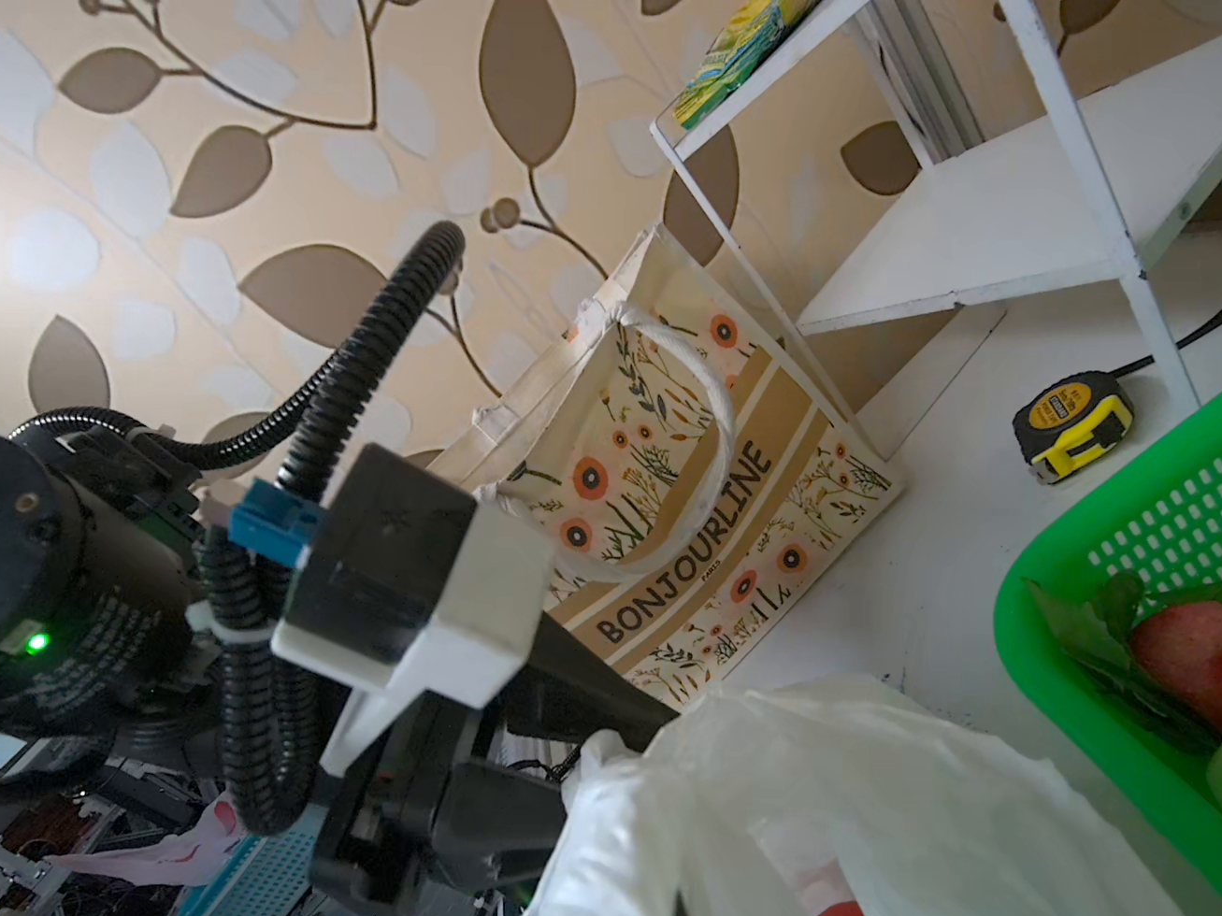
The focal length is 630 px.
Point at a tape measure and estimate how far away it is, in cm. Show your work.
Location: (1073, 422)
Edge pixels: (1068, 377), (1112, 447)
Span in pixels = √((1112 - 1068)² + (447 - 377)²) = 83 px
Physical span ≈ 6.1 cm
Distance = focal length × physical span / span in pixels = 630 × 6.1 / 83 = 46.3 cm
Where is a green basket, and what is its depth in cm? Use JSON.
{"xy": [1186, 527], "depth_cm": 30.7}
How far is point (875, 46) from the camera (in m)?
0.647
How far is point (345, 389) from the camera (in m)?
0.118
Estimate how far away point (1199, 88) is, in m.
0.360
